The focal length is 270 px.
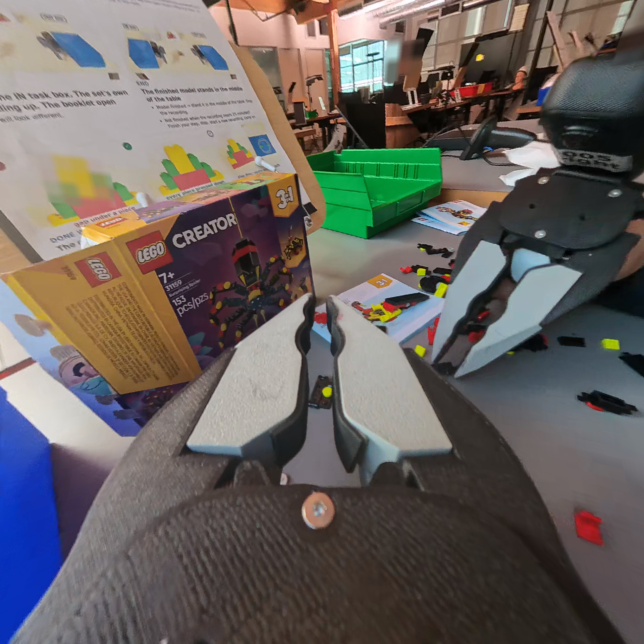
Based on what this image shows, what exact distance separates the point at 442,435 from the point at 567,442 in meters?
0.167

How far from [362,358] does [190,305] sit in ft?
0.495

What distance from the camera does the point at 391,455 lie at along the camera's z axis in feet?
0.208

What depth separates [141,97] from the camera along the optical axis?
0.816 feet

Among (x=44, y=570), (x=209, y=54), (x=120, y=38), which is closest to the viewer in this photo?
(x=44, y=570)

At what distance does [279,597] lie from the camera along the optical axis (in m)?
0.040

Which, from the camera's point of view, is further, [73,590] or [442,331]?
[442,331]

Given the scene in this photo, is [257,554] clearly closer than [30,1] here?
Yes

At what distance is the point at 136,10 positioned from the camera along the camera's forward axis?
0.259 metres

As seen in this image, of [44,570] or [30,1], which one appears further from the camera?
[30,1]

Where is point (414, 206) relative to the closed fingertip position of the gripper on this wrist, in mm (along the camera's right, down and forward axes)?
(164, -190, 329)

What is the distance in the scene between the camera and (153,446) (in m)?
0.064

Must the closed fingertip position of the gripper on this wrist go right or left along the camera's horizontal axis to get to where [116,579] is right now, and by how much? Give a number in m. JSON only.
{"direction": "left", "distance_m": 0.032}

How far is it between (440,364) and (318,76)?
254.94 inches

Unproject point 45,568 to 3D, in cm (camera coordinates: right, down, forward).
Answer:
(-13.7, 12.2, 13.3)

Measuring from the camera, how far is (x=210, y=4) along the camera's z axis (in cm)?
434.1

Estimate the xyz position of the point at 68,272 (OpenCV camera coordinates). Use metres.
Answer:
(-0.128, -0.025, 0.137)

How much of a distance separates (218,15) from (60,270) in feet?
24.462

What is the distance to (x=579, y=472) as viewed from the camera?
15.5cm

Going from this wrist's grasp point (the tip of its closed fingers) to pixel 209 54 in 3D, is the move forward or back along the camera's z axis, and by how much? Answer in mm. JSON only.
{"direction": "forward", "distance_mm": 148}

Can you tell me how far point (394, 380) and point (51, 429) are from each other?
294 mm

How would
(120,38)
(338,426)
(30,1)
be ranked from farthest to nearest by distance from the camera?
(120,38) → (30,1) → (338,426)

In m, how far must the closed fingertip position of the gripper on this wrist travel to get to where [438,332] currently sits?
0.115

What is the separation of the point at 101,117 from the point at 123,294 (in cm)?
18.3

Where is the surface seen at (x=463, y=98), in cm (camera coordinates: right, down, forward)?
(209.6, -330.7, 399.7)

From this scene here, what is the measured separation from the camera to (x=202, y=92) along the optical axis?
0.946ft

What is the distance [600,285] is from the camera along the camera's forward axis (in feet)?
0.542
